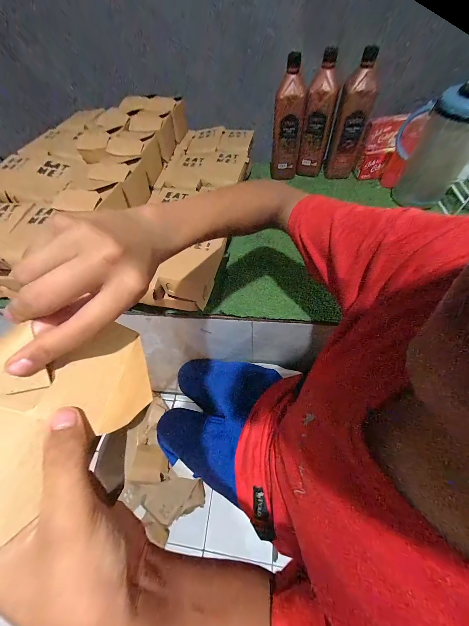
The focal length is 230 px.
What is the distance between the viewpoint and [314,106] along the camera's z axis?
563mm

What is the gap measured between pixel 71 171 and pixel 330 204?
1.899 ft

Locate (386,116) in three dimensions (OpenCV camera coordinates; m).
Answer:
(0.391, -0.505, 0.593)

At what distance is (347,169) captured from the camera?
2.232 feet

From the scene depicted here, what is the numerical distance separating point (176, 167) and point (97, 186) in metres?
0.242

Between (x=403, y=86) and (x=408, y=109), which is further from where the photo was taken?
(x=408, y=109)

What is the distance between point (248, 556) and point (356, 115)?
1639 millimetres

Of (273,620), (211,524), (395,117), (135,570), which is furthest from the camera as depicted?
(211,524)

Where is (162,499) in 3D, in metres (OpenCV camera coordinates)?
(-0.337, 0.874, 1.081)

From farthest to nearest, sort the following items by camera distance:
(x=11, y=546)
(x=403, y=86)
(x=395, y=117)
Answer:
(x=395, y=117) > (x=403, y=86) > (x=11, y=546)

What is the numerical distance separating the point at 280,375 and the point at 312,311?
0.227 m

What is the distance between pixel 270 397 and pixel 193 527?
942 millimetres

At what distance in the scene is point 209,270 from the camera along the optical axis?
414mm

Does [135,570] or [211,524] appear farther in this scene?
[211,524]

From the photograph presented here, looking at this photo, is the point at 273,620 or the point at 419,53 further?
the point at 419,53

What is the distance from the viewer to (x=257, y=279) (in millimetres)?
522

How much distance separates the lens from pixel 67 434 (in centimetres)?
13.5

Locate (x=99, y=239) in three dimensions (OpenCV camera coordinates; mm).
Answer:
(-85, -46, 144)

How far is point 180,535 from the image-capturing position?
1027 mm

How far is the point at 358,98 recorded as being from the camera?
1.722 ft

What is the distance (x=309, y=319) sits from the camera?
462 mm

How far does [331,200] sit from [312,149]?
0.463 meters

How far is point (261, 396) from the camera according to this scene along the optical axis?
1.899 ft
